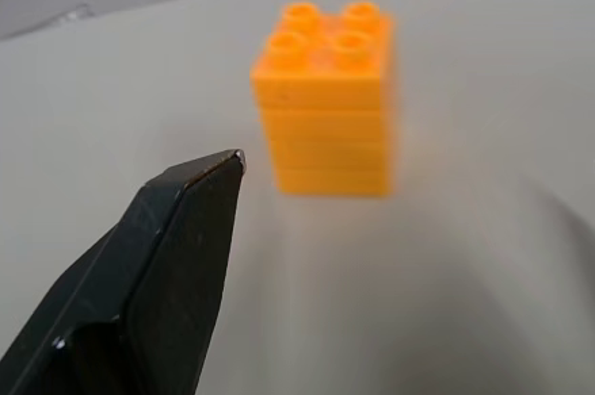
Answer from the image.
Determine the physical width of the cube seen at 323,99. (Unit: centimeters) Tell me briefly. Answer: The span of the cube seen at 323,99 from edge to edge is 3.0cm.
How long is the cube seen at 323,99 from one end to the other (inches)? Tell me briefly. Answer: The maximum extent of the cube seen at 323,99 is roughly 1.8in.
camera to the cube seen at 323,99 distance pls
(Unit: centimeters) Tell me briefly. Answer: From the viewpoint of this photo, the cube seen at 323,99 is 11.9cm away.
